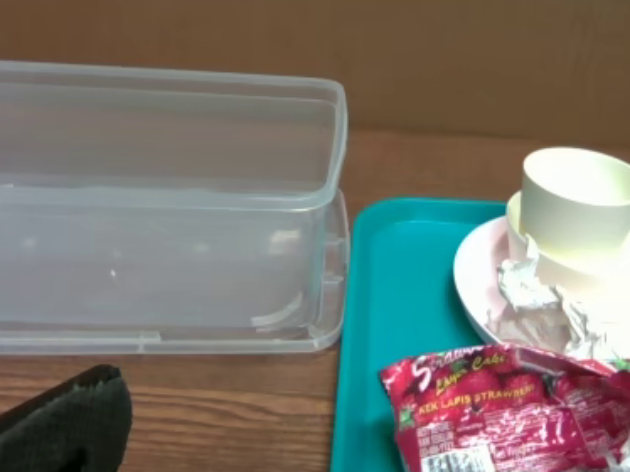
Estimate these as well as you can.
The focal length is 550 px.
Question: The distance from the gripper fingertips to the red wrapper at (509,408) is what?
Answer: 7.5 in

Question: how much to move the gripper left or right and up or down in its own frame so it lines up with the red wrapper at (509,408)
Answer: 2.3 in to the right, 5.3 in down

